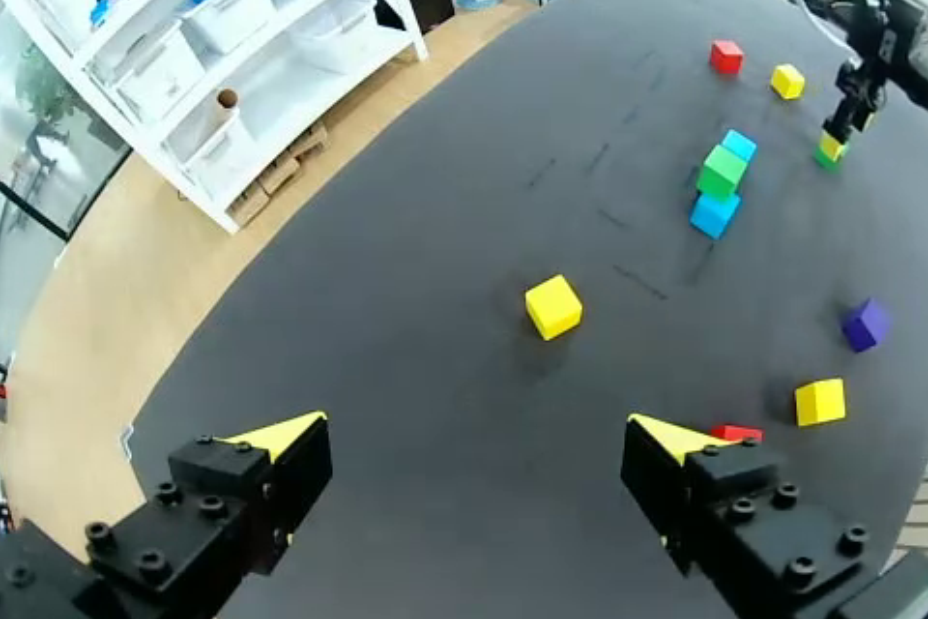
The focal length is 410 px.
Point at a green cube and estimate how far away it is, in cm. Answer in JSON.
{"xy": [720, 176], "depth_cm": 26.4}
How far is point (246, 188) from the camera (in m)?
1.469
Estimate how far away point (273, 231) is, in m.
1.409
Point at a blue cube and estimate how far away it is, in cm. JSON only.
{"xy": [712, 213], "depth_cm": 28.5}
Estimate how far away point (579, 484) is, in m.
0.247
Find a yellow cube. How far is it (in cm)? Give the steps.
Location: (553, 302)
Edges: (531, 319), (575, 294)
Size in pixels = √((575 - 531)² + (319 - 294)²) = 51 px
Actual size ≈ 3.6 cm
Depth = focal length × actual size / size in pixels = 410 × 3.6 / 51 = 28.9 cm
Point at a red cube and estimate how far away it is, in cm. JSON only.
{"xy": [724, 55], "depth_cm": 36.1}
